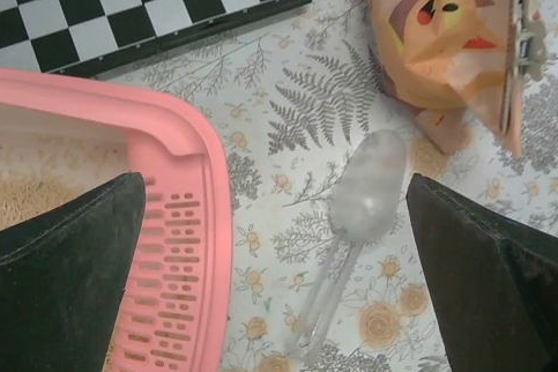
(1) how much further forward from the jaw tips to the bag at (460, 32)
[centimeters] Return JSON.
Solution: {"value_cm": 22.4}
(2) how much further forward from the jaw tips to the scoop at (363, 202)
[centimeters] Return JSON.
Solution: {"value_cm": 14.3}
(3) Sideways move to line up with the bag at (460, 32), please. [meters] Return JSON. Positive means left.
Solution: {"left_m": -0.150}
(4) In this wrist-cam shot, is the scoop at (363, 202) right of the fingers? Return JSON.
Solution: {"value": true}
